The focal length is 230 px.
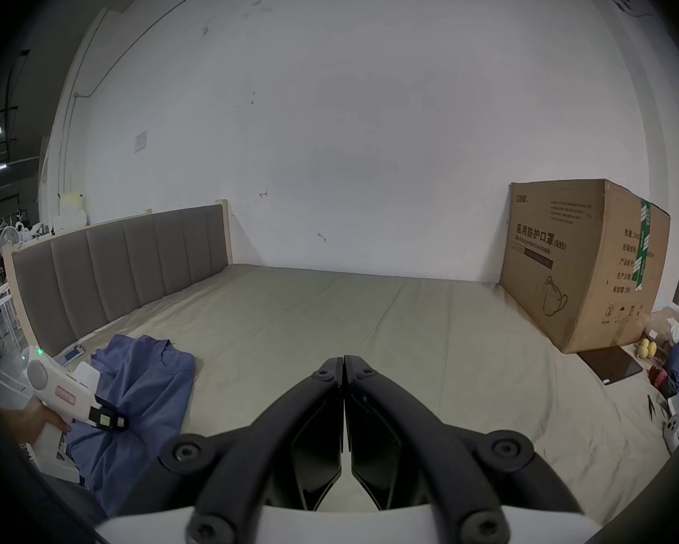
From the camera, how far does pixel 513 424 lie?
27.6 centimetres

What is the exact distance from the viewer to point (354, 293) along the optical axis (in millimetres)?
873

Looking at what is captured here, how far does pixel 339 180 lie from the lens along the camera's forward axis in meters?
1.013

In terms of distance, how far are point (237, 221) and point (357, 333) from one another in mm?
1003

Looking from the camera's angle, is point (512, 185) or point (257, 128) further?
point (257, 128)

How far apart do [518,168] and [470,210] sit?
0.342m

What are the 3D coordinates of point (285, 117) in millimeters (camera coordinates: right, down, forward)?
(-289, -790, 968)

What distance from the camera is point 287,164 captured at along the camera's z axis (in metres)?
1.050

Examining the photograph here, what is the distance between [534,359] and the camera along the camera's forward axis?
42.3 centimetres

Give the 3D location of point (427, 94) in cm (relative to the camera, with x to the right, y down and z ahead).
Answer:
(39.7, -80.7, 76.8)

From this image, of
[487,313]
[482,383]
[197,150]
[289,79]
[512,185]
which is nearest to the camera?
[482,383]

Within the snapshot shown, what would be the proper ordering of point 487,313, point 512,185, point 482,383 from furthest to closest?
point 512,185, point 487,313, point 482,383

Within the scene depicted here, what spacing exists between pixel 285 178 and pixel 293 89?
0.493m

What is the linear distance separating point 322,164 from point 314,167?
40mm

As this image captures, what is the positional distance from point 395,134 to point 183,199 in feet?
4.644

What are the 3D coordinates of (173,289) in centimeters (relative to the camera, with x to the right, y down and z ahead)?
(-76.2, 9.0, 85.6)

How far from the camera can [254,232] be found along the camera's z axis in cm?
121.5

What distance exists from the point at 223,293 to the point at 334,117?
947mm

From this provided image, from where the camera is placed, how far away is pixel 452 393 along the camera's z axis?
1.267ft

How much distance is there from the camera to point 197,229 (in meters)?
0.980

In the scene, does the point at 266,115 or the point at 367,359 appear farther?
the point at 266,115

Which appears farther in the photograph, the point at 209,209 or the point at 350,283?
the point at 209,209

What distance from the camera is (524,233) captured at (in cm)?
72.3
